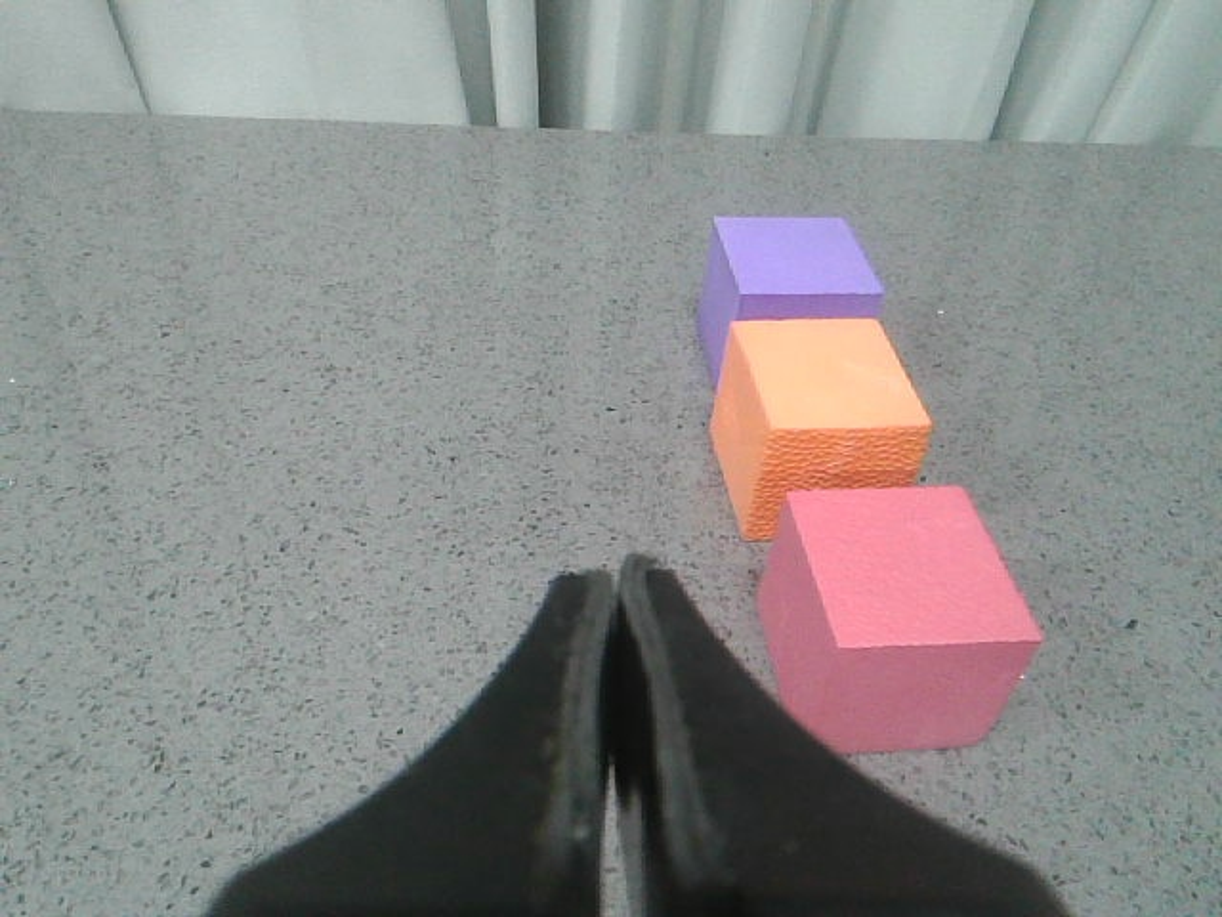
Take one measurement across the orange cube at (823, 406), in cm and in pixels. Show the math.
True span ≈ 8.3 cm
Opposite edges: (712, 442), (909, 380)
Span in pixels = √((909 - 712)² + (442 - 380)²) = 207 px
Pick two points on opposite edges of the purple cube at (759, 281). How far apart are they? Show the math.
True span ≈ 7.7 cm
Opposite edges: (698, 308), (857, 241)
Span in pixels = √((857 - 698)² + (308 - 241)²) = 173 px
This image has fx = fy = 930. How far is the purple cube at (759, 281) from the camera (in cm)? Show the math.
Distance from the camera = focal length × true span / span in pixels = 930 × 7.7 / 173 = 41.4 cm
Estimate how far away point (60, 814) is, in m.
0.264
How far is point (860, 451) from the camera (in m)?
0.328
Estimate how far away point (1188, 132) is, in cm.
66.2
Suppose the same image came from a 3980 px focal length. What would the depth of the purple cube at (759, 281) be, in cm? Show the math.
Distance from the camera = focal length × true span / span in pixels = 3980 × 7.7 / 173 = 177.1 cm
